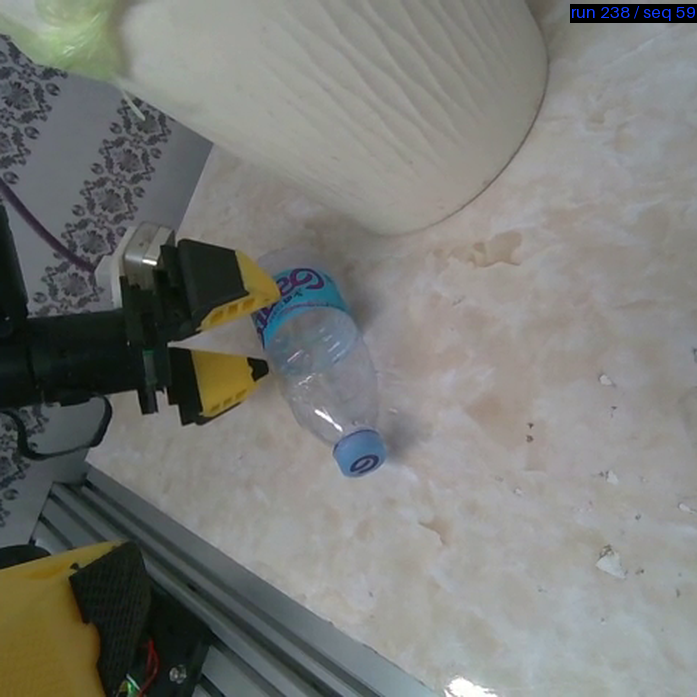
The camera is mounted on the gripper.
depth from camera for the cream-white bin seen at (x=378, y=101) approx. 33.5 cm
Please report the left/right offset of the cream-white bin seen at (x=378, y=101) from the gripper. left: 2.5 cm
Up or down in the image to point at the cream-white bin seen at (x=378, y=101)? up
